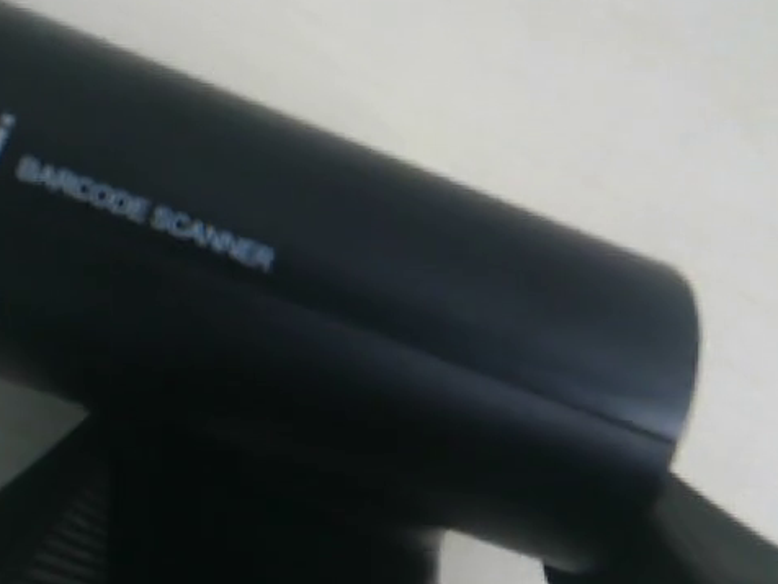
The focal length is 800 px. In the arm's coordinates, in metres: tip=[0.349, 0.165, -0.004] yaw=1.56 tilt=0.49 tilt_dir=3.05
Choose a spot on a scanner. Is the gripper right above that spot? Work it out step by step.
Scanner: pixel (232, 296)
Spot straight below the gripper: (339, 447)
Error right in the image ≈ -0.013 m
Error up in the image ≈ 0.021 m
Image right, in the arm's axes = (cos(yaw), sin(yaw)) = (cos(1.56), sin(1.56)) = (0.011, 1.000)
Image up, in the arm's axes = (-sin(yaw), cos(yaw)) = (-1.000, 0.011)
Move = error right × image right + error up × image up = -0.013 × (0.011, 1.000) + 0.021 × (-1.000, 0.011) = (-0.021, -0.013) m
Goal = tip + move = (0.349, 0.165) + (-0.021, -0.013) = (0.328, 0.152) m
Distance to move = √((-0.021)² + (-0.013)²) = 0.025 m
Lined up (within 0.02 m)? 0.025 ≥ 0.02, so no
